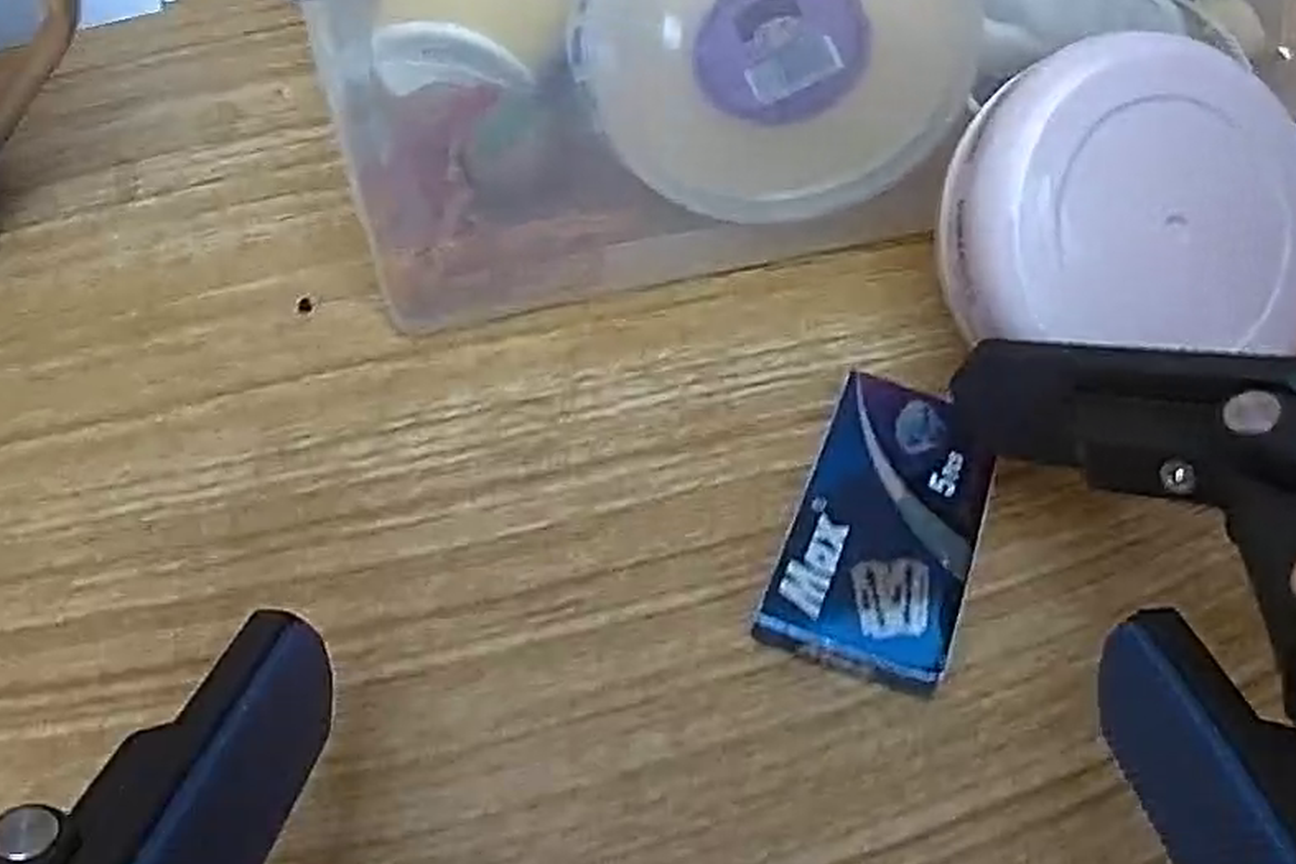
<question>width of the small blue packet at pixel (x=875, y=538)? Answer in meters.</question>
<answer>approx. 0.03 m</answer>
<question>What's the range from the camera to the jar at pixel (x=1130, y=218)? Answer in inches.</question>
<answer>approx. 5 in</answer>
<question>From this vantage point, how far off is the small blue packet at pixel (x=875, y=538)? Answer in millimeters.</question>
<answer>approx. 141 mm</answer>
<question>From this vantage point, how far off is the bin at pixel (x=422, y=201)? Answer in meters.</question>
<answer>approx. 0.14 m</answer>
